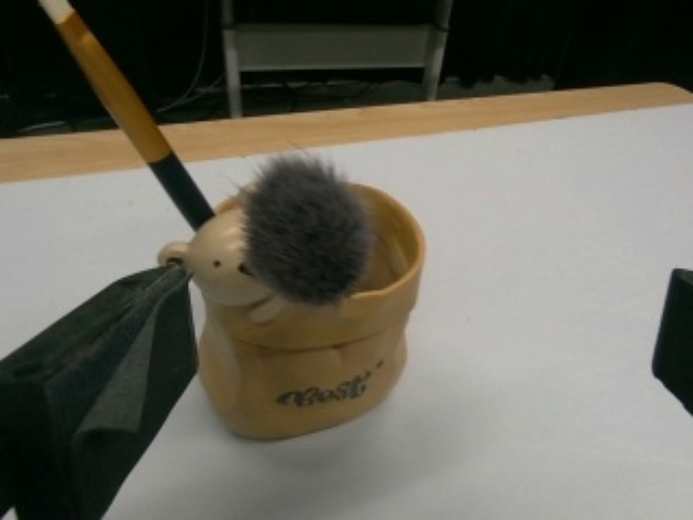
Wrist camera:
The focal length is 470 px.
> For the log: distance between point 265,289 and point 226,473, in cm?
9.2
> how much further is point 681,42 than point 226,473 from the cam
Answer in cm.
104.8
> I need the actual distance from point 657,258 to point 157,139, not the on-screen one. Answer in cm.
30.4
> how far apart point 512,76 and point 681,42
Answer in cm.
106.9
> Would you say point 512,76 or point 657,258 is farther from the camera?
point 512,76
